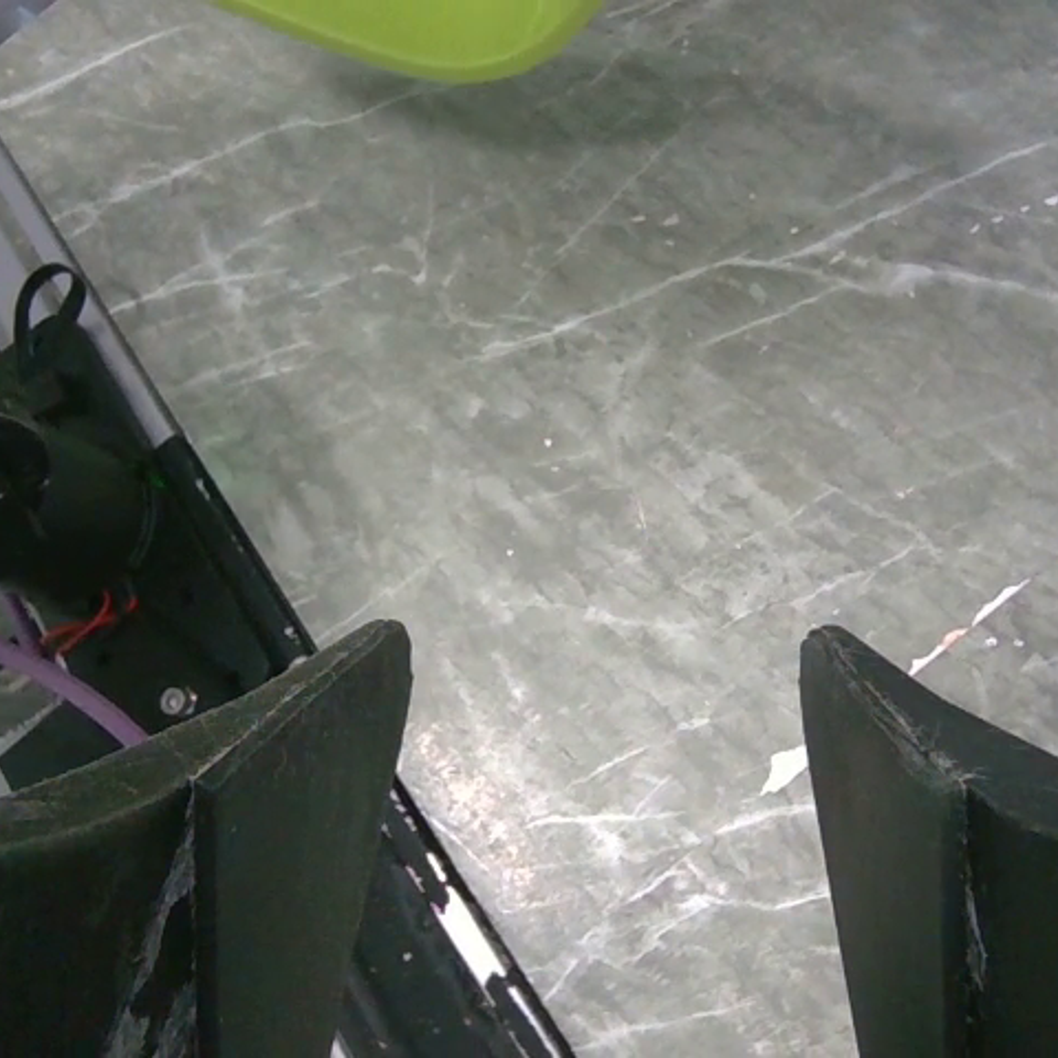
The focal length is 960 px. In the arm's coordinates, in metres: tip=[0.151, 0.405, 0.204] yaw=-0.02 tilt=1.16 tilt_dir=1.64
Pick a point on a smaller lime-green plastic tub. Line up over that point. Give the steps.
Smaller lime-green plastic tub: at (457, 54)
Where the gripper would land: (740, 728)
Offset right in the picture ≈ -0.084 m
Offset up in the picture ≈ 0.226 m
Picture right, in the arm's axes = (cos(yaw), sin(yaw)) = (cos(-0.02), sin(-0.02)) = (1.000, -0.020)
Picture up, in the arm's axes = (-sin(yaw), cos(yaw)) = (0.020, 1.000)
Move = offset right × picture right + offset up × picture up = -0.084 × (1.000, -0.020) + 0.226 × (0.020, 1.000) = (-0.079, 0.228) m
Goal = tip + move = (0.151, 0.405) + (-0.079, 0.228) = (0.072, 0.633) m
Distance to move = √((-0.079)² + 0.228²) = 0.241 m
Already lined up (within 0.02 m)? 0.241 ≥ 0.02, so no
